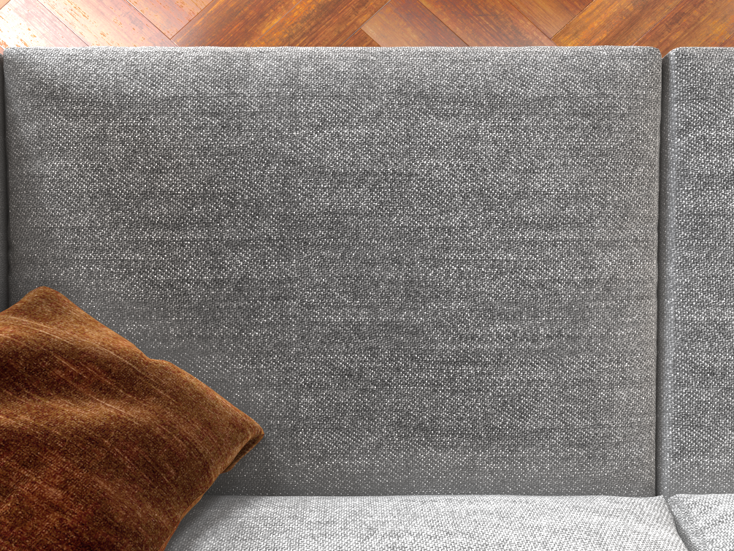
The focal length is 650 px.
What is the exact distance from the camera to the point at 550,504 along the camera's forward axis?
3.58 ft

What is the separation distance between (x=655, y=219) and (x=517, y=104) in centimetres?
33

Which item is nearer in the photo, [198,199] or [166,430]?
[166,430]

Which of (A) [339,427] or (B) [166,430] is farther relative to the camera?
(A) [339,427]

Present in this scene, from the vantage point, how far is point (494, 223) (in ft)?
3.79

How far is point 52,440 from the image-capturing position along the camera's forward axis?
34.9 inches

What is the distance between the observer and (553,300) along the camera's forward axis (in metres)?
1.15

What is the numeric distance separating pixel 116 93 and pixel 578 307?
0.91 metres

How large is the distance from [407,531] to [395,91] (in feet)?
2.46

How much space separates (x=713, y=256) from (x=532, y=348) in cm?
36

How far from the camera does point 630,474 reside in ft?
3.87

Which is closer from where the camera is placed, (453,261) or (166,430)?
(166,430)

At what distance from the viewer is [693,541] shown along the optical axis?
3.51ft

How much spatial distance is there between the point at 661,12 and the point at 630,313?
80 centimetres

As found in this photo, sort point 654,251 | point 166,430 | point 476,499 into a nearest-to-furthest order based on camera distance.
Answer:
1. point 166,430
2. point 476,499
3. point 654,251

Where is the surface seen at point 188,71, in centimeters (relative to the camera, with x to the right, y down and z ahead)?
(-32, -37, 118)

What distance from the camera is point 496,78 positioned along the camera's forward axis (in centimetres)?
117

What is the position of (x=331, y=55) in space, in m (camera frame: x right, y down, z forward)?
(-0.06, -0.40, 1.20)

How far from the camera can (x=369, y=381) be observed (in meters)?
1.17

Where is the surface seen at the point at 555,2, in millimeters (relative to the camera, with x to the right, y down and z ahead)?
(445, -643, 1542)

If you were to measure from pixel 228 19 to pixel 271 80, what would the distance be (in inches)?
18.8

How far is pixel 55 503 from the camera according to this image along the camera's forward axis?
85 centimetres

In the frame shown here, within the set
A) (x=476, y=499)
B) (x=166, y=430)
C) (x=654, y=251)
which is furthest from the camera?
(x=654, y=251)
